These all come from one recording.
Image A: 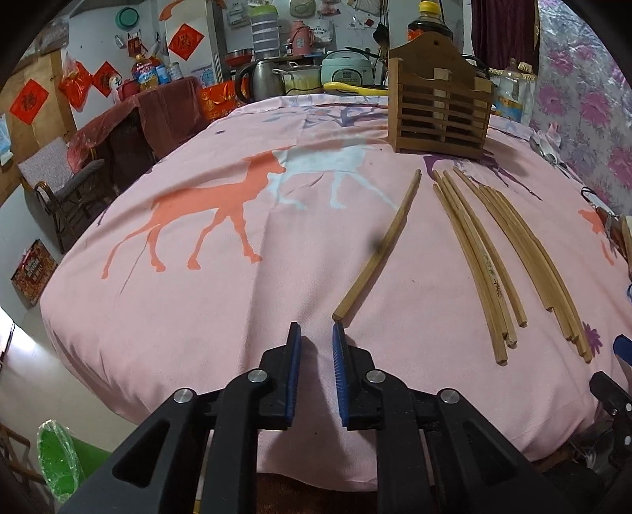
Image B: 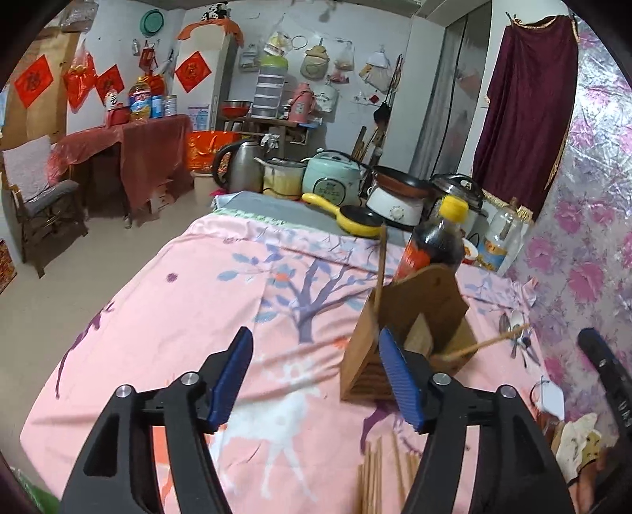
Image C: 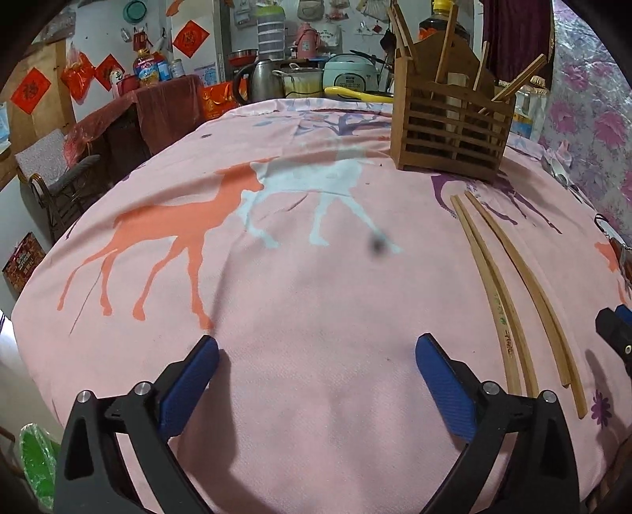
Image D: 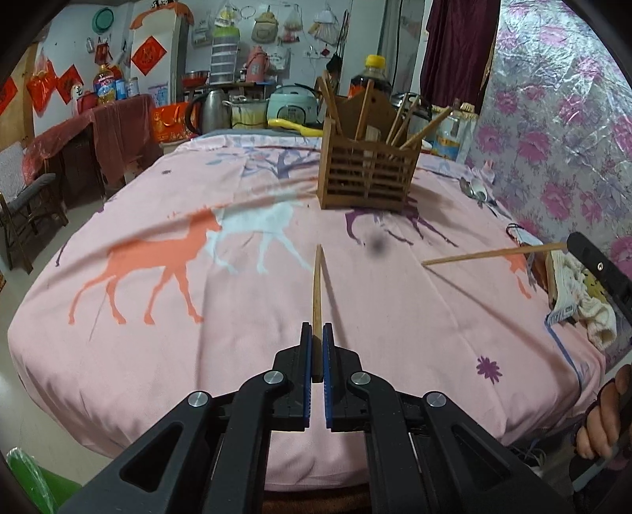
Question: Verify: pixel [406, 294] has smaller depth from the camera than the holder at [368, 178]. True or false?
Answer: true

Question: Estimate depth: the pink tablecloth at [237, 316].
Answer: 20.4 cm

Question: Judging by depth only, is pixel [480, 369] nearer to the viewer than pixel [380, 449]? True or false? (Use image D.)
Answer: false

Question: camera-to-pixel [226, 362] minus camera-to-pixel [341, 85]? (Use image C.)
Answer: -58.7 cm

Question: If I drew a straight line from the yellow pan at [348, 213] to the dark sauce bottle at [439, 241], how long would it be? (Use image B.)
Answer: 50.1 cm

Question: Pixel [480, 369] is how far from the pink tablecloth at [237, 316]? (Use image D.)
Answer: 23.8 cm

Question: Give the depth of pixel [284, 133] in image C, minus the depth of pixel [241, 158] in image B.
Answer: -48.5 cm

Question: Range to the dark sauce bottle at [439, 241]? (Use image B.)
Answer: 25.7 cm

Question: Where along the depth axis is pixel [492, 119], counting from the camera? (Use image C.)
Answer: 18.8 cm

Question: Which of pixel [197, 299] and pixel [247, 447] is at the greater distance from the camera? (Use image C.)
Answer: pixel [197, 299]

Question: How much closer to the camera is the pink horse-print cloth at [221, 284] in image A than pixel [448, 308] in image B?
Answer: 11.9 cm

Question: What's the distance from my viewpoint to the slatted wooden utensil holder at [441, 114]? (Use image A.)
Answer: 24.8 cm

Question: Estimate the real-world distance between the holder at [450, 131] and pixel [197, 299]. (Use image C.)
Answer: 29.8 cm

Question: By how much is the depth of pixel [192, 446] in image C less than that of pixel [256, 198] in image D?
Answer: 27.3 cm

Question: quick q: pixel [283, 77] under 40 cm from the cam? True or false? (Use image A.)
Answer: false

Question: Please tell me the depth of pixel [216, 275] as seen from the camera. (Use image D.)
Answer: 23.7 cm

